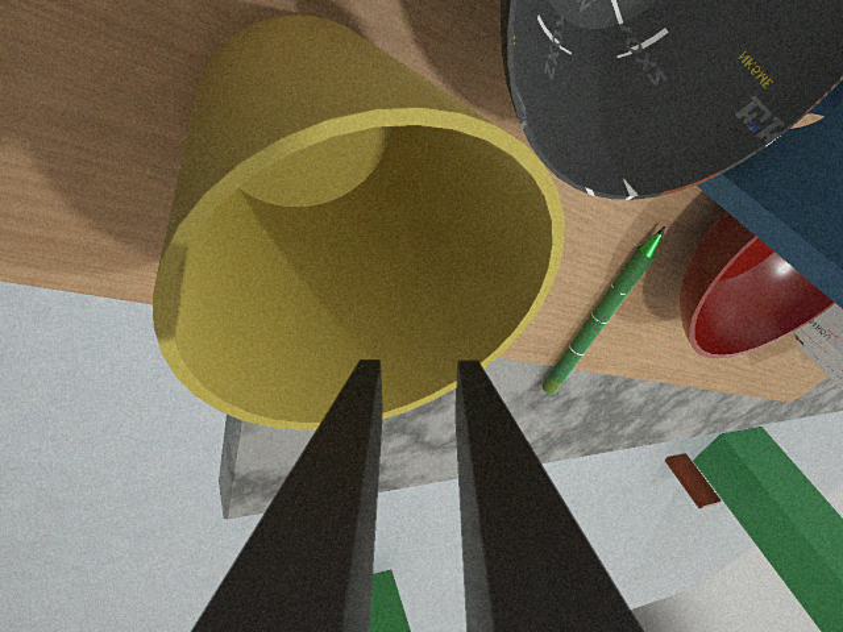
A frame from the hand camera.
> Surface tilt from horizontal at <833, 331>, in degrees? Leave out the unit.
90
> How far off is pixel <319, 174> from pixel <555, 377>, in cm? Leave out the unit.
20
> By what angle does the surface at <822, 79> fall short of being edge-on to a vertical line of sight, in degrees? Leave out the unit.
13
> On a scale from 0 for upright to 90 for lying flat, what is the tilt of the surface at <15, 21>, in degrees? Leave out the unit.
90
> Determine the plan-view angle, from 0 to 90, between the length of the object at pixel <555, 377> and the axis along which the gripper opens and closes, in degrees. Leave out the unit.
70
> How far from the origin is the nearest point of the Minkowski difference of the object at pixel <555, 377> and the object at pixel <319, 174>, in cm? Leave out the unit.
14
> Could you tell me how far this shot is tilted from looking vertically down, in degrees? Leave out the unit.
50
